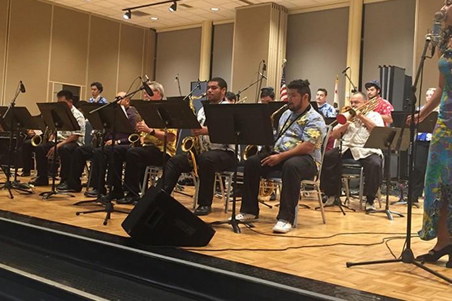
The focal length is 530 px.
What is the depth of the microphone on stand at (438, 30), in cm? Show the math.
Opposite edges: (441, 11), (438, 55)
Real size: about 25.2 cm
Apparent size = sqrt((441 - 438)^2 + (55 - 11)^2) = 44 px
Depth = focal length * real size / apparent size = 530 * 25.2 / 44 = 303.5 cm
